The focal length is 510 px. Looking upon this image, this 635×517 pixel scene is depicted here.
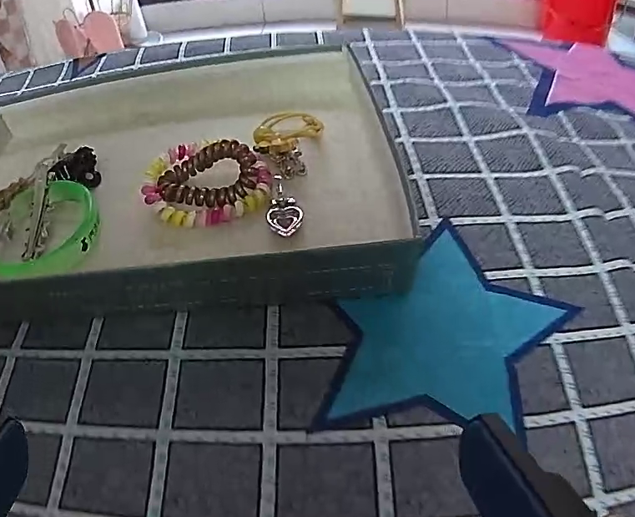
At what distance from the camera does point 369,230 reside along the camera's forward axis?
0.27m

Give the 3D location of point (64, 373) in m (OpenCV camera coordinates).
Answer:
(-0.115, 0.053, 0.211)

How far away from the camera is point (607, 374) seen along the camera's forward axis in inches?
7.90

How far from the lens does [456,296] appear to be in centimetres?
23.6

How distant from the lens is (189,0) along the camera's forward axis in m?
1.86

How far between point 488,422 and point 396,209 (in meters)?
0.17

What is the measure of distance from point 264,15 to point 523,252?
194.2cm

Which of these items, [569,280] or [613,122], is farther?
[613,122]

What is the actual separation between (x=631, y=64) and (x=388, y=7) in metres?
1.51

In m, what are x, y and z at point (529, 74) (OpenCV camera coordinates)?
(0.184, -0.154, 0.390)

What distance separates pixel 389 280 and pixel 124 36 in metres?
1.98

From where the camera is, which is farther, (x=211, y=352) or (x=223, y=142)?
(x=223, y=142)

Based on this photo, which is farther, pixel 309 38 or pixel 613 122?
pixel 309 38

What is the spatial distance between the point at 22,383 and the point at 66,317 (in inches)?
1.59

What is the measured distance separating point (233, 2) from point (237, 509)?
2058 millimetres

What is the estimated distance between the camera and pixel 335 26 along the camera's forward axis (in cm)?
186.2

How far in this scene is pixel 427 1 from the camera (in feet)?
5.94

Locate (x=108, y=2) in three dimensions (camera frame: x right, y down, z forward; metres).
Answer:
(-0.760, -0.992, 1.667)

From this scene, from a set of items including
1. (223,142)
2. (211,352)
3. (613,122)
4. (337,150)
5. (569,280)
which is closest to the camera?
(211,352)

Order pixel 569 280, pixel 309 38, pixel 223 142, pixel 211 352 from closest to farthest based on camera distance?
pixel 211 352, pixel 569 280, pixel 223 142, pixel 309 38

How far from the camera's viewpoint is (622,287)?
23.4cm

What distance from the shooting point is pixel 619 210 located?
0.27 metres

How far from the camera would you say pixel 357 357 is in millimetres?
215
